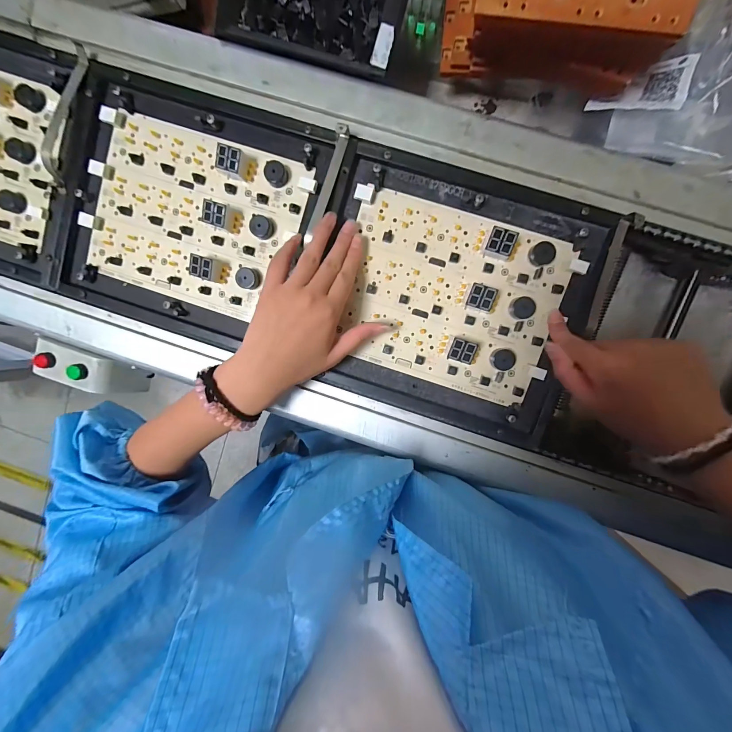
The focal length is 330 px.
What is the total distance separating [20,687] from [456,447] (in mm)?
331

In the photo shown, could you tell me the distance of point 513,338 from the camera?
0.329m

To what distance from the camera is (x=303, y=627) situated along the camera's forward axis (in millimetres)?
173

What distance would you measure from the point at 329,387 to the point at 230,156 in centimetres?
24.4

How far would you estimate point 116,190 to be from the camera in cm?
34.3

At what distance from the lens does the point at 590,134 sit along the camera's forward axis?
1.150 ft

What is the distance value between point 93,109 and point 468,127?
37.3cm

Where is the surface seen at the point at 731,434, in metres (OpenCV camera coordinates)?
(0.243, 0.046, 0.218)

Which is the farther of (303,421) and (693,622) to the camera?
(303,421)

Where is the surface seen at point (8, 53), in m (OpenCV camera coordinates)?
(-0.369, -0.322, 0.337)

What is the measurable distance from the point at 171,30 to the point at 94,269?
246 millimetres

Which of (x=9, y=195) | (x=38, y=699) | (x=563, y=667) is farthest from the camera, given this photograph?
(x=9, y=195)

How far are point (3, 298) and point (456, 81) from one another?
0.588 metres

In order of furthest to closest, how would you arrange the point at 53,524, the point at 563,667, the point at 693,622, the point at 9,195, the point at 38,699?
the point at 9,195 > the point at 53,524 > the point at 693,622 > the point at 38,699 > the point at 563,667

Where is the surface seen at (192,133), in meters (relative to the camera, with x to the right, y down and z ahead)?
(-0.176, -0.236, 0.332)

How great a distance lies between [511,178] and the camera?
1.006 feet

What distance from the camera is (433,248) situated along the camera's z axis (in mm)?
326

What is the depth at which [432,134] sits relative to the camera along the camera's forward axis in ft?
1.004

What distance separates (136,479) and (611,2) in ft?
1.779

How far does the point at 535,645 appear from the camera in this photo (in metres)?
0.160

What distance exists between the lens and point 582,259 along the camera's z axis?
0.314m

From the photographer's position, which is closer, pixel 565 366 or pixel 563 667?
pixel 563 667

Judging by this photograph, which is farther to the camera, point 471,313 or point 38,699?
point 471,313
